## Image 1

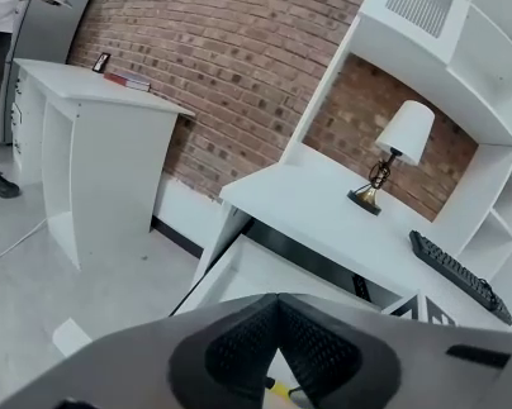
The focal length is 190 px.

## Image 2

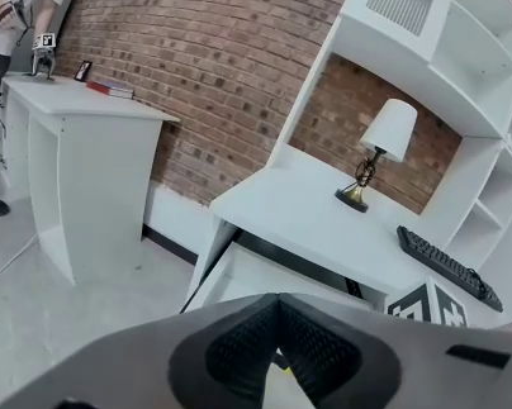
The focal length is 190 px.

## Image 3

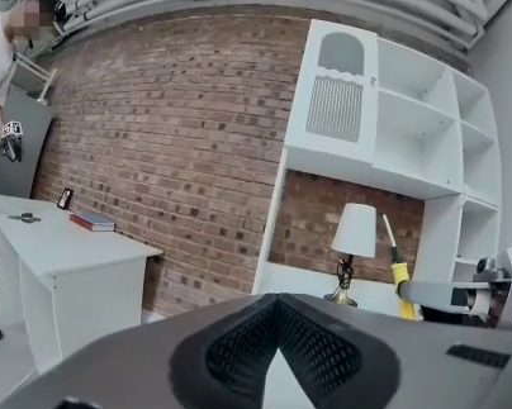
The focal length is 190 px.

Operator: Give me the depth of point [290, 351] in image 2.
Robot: 9 centimetres
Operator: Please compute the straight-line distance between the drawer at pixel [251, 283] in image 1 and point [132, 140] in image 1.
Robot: 68 centimetres
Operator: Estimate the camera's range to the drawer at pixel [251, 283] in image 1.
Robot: 38 centimetres
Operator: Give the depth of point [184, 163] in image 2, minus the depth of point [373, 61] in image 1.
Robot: 42 centimetres
